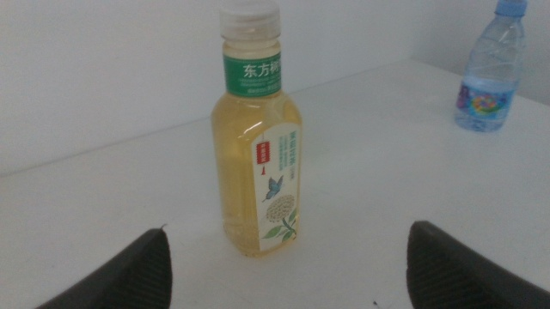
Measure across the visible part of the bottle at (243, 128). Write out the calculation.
Real span ~ 6.6 cm
Edge pixels: (212, 128), (302, 128)
Span in pixels = 302 - 212 = 90 px
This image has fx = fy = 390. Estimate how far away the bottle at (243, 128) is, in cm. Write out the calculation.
Distance = focal length * real span / span in pixels = 390 * 6.6 / 90 = 28.6 cm
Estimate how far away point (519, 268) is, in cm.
32.6
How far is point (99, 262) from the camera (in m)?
0.339
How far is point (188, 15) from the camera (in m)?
0.478
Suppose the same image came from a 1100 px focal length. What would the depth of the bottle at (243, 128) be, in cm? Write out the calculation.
Distance = focal length * real span / span in pixels = 1100 * 6.6 / 90 = 80.7 cm
